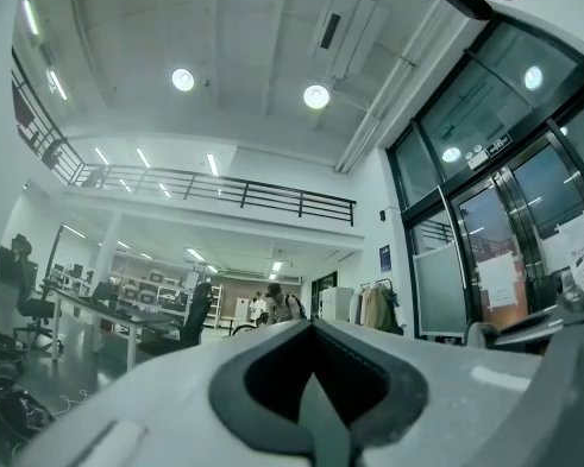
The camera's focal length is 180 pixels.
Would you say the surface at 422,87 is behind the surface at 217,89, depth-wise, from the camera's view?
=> no
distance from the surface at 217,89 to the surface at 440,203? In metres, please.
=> 5.27m
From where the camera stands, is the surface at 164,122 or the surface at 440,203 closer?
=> the surface at 440,203
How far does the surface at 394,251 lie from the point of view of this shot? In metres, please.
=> 2.54m
